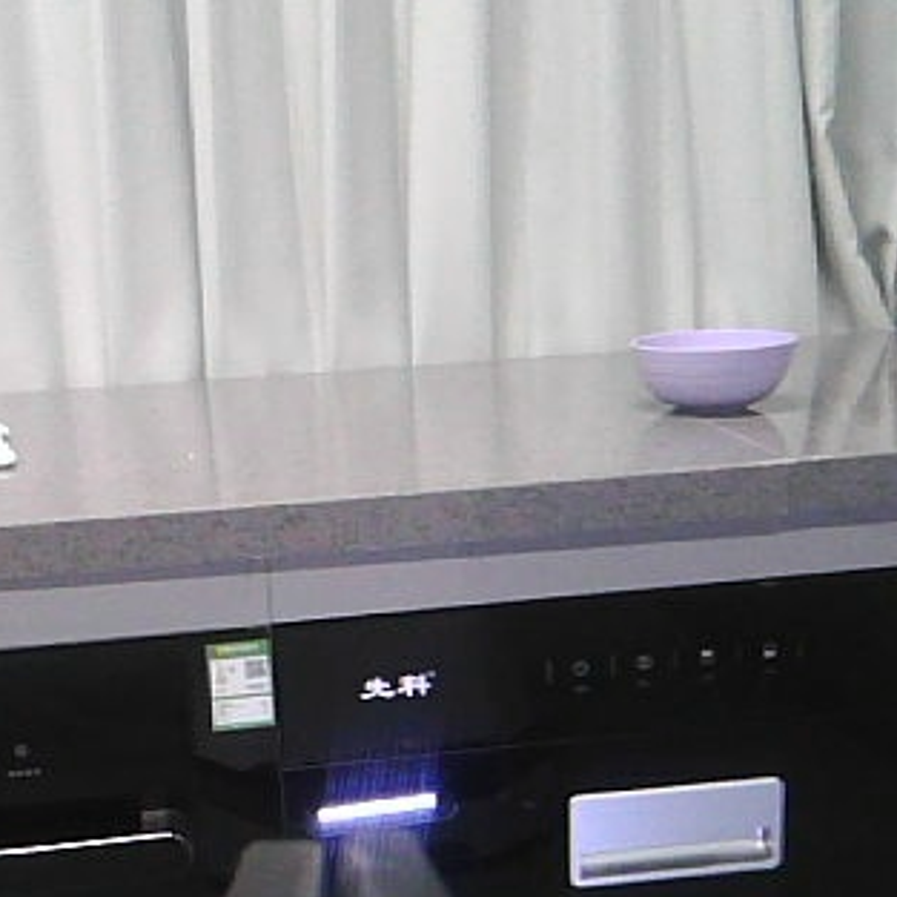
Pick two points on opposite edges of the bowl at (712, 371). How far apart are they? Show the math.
Real span: about 11.2 cm
Opposite edges: (640, 371), (783, 371)
Span in the image = 783 - 640 = 143 px
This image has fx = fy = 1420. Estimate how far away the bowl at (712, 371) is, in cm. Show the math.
Distance from the camera = focal length * real span / span in the image = 1420 * 11.2 / 143 = 111.2 cm
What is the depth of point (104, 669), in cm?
98.6
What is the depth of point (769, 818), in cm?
107.9
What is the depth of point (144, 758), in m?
1.007
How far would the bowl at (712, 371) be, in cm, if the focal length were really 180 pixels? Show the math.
Distance from the camera = focal length * real span / span in the image = 180 * 11.2 / 143 = 14.1 cm
